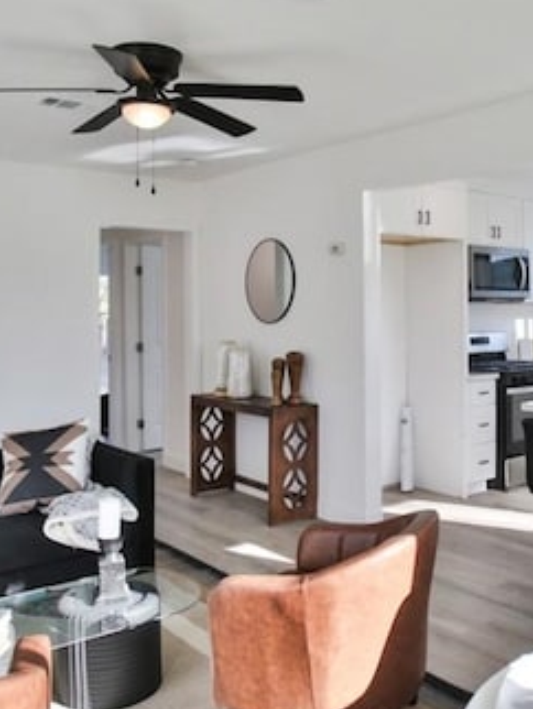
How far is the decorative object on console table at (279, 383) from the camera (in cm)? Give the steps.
Opposite edges: (278, 356), (277, 405)
Real size ≈ 33.8 cm
Size in the image = √((278 − 277)² + (405 − 356)²) = 49 px
Focal length ≈ 770 px
Distance = focal length × real size / size in the image = 770 × 33.8 / 49 = 531.1 cm
